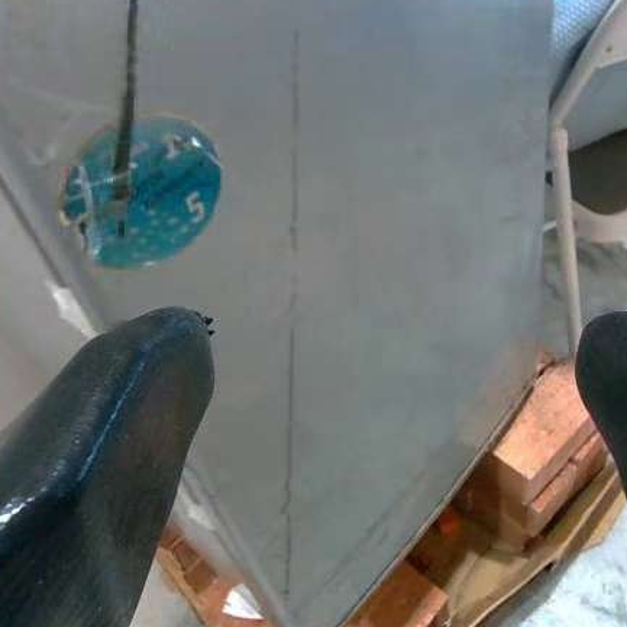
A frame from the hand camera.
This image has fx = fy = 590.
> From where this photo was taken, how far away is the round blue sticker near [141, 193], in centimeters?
26.8cm
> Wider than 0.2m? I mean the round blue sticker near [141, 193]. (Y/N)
N
